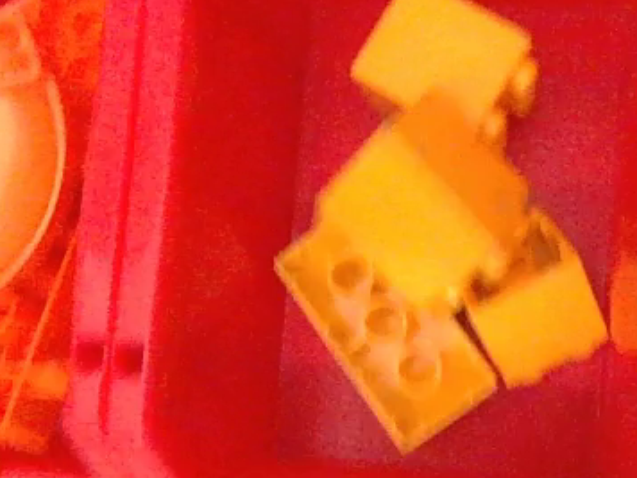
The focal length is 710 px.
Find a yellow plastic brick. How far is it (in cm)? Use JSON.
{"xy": [414, 367], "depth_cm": 18.7}
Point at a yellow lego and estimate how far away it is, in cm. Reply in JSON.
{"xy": [537, 319], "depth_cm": 18.3}
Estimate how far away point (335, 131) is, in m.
0.219
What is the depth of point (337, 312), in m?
0.189
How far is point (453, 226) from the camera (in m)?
0.163
